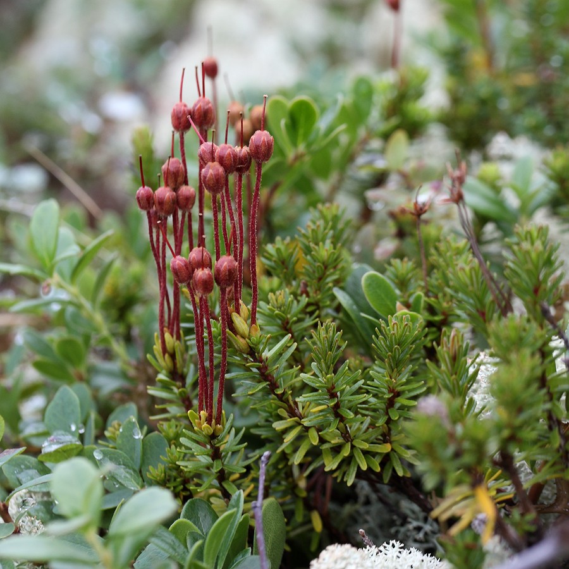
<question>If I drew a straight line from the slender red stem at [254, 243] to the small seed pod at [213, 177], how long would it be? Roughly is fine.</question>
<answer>11 millimeters.</answer>
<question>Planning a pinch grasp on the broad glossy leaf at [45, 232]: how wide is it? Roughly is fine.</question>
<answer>5 millimeters.</answer>
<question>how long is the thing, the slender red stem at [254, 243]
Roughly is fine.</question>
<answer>22 millimeters.</answer>
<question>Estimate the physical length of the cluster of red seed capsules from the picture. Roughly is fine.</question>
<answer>49 millimeters.</answer>
